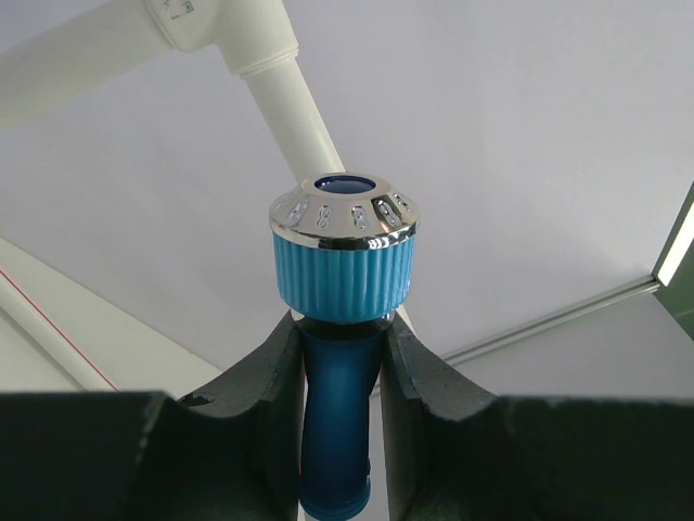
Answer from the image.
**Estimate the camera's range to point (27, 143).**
40.1 centimeters

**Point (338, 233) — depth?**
9.3 centimeters

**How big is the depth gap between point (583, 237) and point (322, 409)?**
66.9 centimeters

